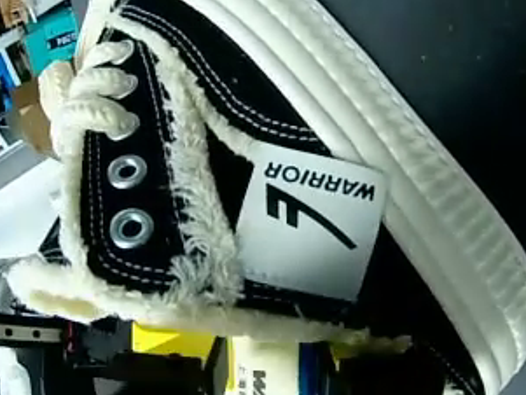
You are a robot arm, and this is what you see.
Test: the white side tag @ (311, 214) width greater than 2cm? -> yes
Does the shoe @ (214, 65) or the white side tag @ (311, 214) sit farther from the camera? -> the shoe
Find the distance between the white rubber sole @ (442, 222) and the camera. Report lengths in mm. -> 87mm
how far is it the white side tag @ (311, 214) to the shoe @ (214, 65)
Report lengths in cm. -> 5.5cm
